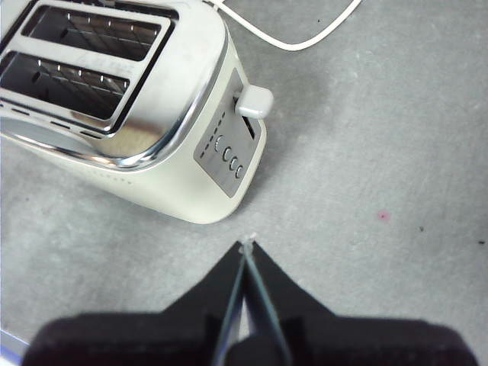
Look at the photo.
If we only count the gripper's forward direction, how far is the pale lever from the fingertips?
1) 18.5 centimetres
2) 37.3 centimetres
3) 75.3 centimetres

1) 18.5 centimetres

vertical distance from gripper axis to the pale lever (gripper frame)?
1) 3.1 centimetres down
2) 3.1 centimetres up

2) 3.1 centimetres up

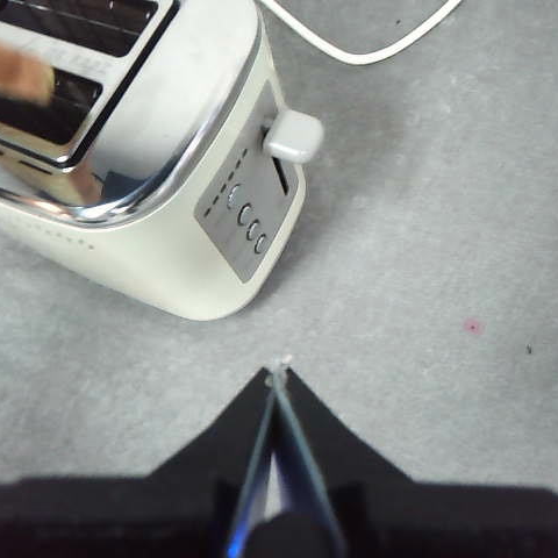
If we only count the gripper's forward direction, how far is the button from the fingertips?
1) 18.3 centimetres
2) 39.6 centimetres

1) 18.3 centimetres

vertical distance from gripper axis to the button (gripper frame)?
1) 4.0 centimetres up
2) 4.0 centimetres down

1) 4.0 centimetres up

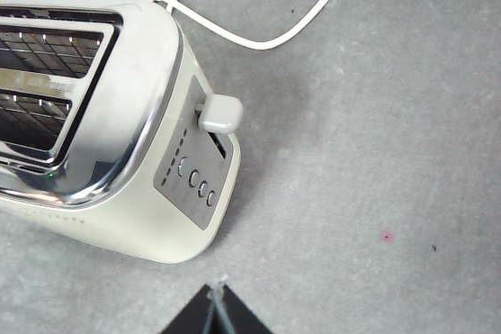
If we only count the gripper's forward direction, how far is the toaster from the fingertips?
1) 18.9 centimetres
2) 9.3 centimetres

1) 18.9 centimetres

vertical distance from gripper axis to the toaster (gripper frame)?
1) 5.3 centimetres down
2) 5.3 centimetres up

2) 5.3 centimetres up

